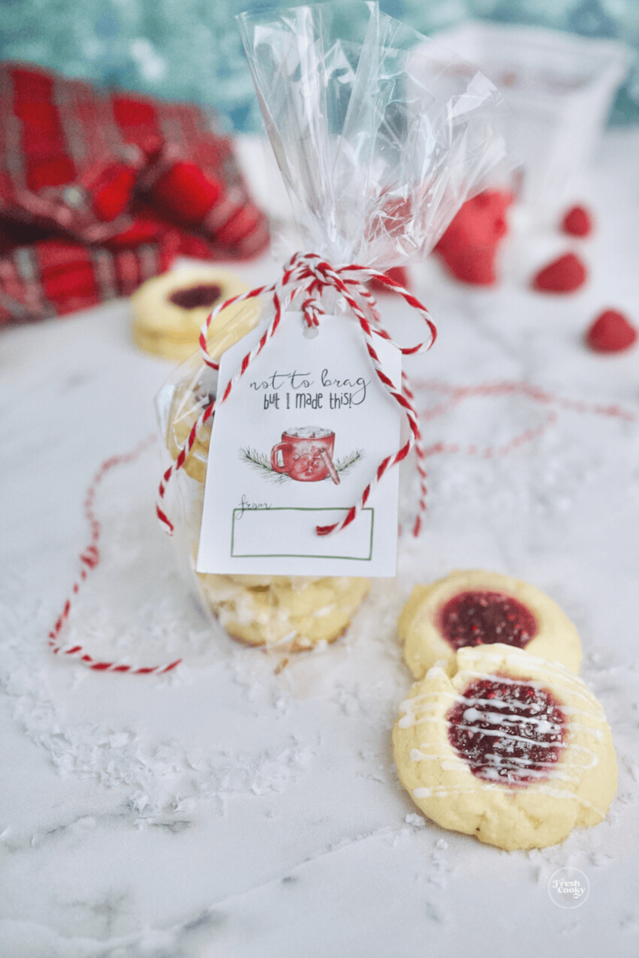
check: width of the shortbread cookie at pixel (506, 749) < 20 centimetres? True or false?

True

